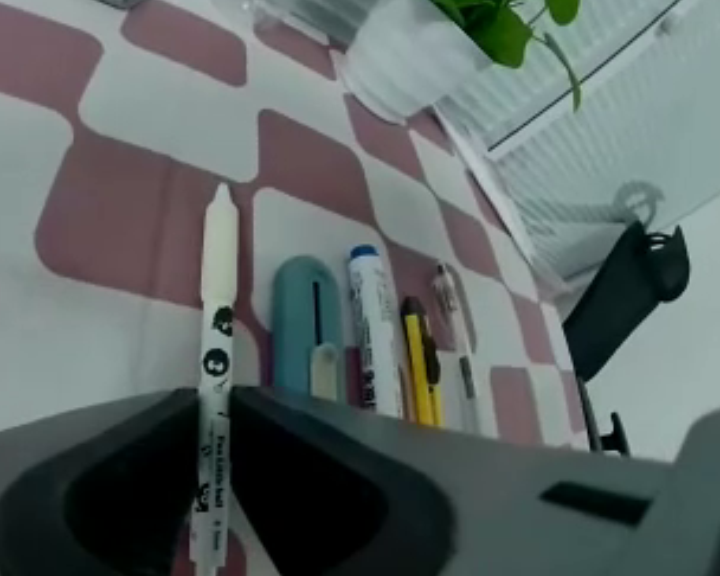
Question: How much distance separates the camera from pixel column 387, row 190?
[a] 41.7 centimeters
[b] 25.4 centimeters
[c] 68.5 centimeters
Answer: b

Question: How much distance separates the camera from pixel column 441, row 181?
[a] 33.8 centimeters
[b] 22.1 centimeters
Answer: a

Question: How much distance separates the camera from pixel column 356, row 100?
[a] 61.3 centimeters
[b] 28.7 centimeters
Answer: b

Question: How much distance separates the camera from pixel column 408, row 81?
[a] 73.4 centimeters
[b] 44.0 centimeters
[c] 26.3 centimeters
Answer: c

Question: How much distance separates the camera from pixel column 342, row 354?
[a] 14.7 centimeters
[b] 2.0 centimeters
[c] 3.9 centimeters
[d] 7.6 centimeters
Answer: a

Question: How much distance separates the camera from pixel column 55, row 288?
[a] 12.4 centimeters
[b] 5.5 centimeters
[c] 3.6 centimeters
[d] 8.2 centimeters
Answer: d

